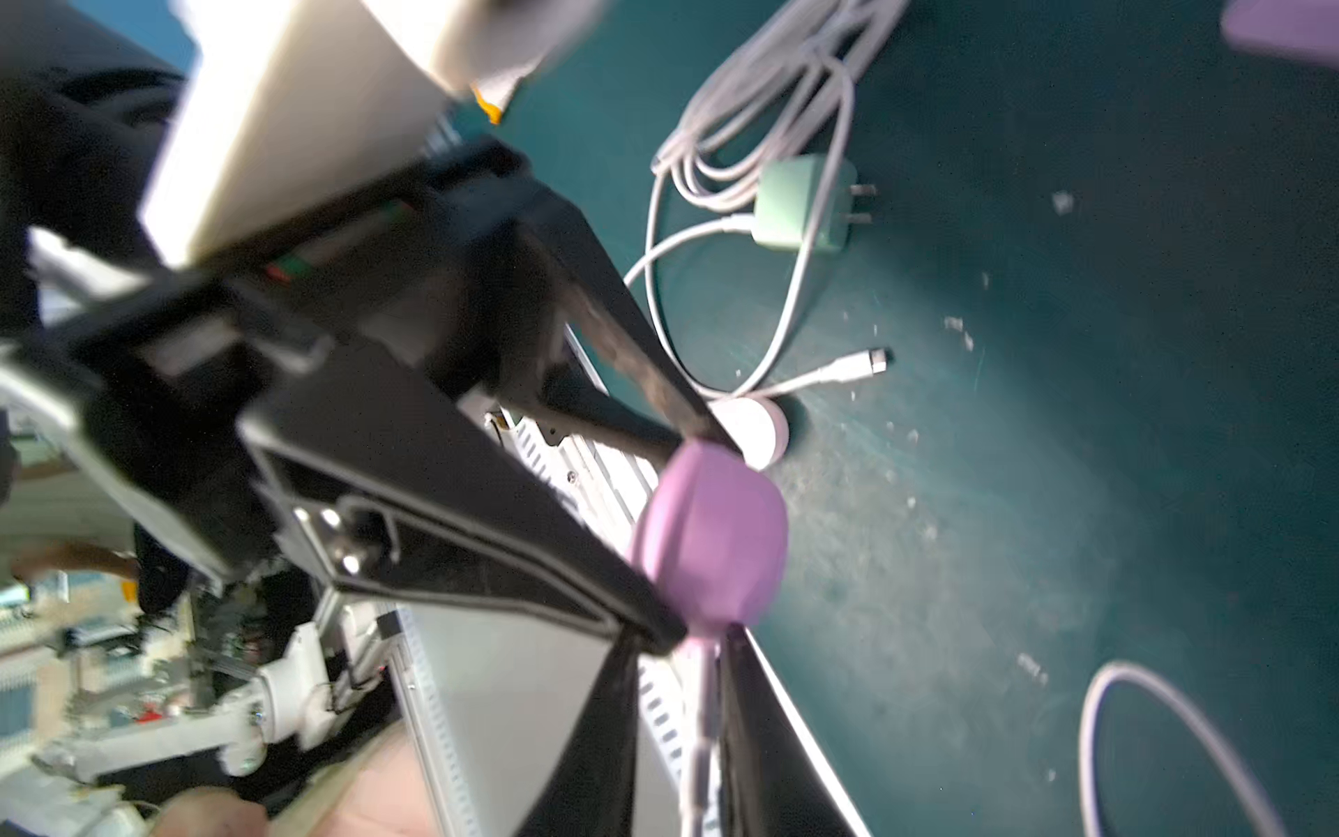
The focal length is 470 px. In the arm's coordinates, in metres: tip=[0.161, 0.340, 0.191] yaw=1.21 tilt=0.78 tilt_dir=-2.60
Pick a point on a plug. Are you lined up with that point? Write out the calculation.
Plug: at (788, 181)
Spot straight below the gripper: (695, 663)
Offset right in the picture ≈ -0.051 m (as if seen from straight overhead; perspective puts the point's pixel right of the landing spot)
Offset up in the picture ≈ 0.151 m
Picture right, in the arm's axes = (cos(yaw), sin(yaw)) = (cos(1.21), sin(1.21)) = (0.353, 0.936)
Picture up, in the arm's axes = (-sin(yaw), cos(yaw)) = (-0.936, 0.353)
Move = offset right × picture right + offset up × picture up = -0.051 × (0.353, 0.936) + 0.151 × (-0.936, 0.353) = (-0.159, 0.006) m
Goal = tip + move = (0.161, 0.340) + (-0.159, 0.006) = (0.002, 0.346) m
Length of the move = √((-0.159)² + 0.006²) = 0.159 m
Lined up (within 0.02 m)? 0.159 ≥ 0.02, so no
